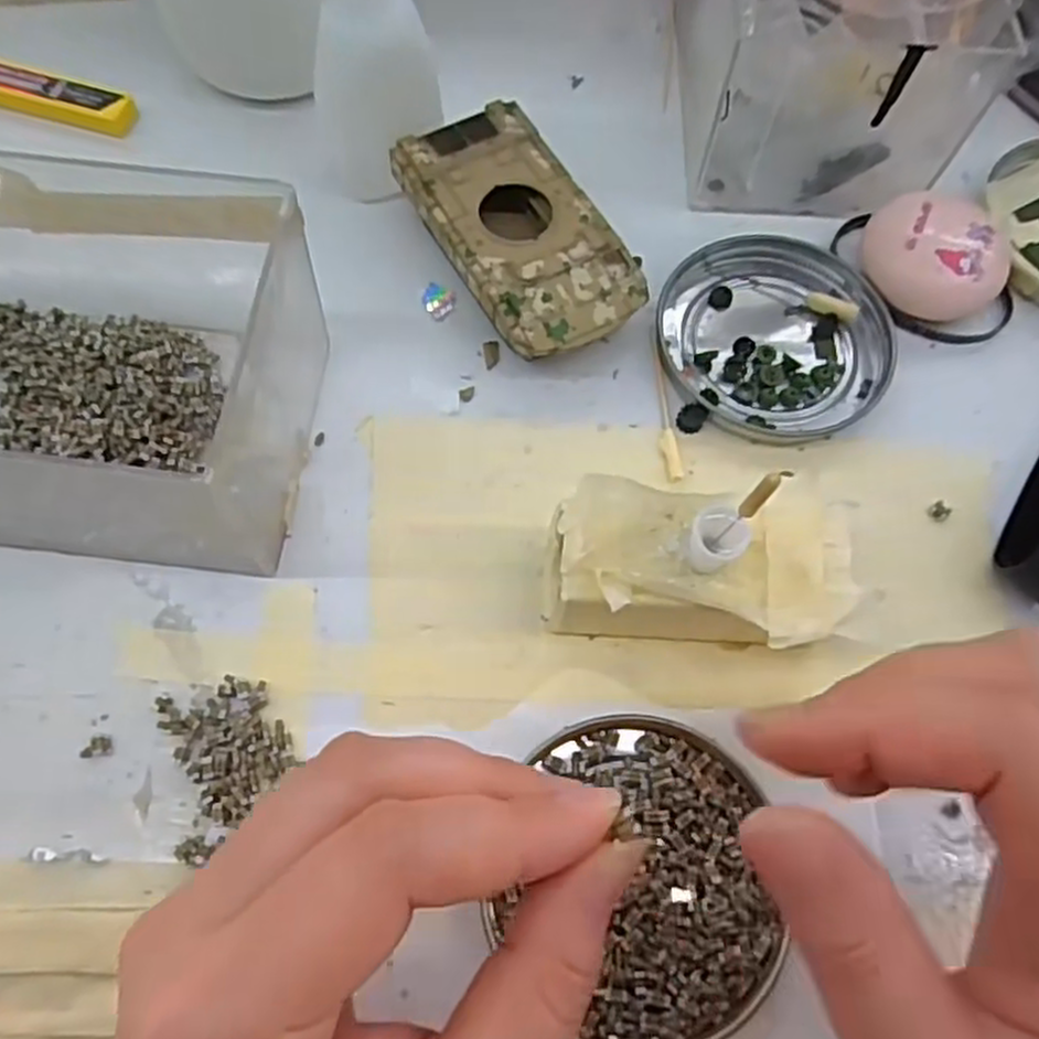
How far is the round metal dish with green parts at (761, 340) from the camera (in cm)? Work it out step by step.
Edge pixels: (654, 335), (895, 335)
Physical span ≈ 8.3 cm
Span in pixels = 895 − 654 = 241 px
Focal length ≈ 840 px
Depth = focal length × physical span / span in pixels = 840 × 8.3 / 241 = 28.9 cm
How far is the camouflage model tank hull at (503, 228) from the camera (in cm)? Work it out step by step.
Edge pixels: (448, 124), (598, 340)
Physical span ≈ 9.1 cm
Span in pixels = √((598 − 448)² + (340 − 124)²) = 263 px
Depth = focal length × physical span / span in pixels = 840 × 9.1 / 263 = 29.1 cm
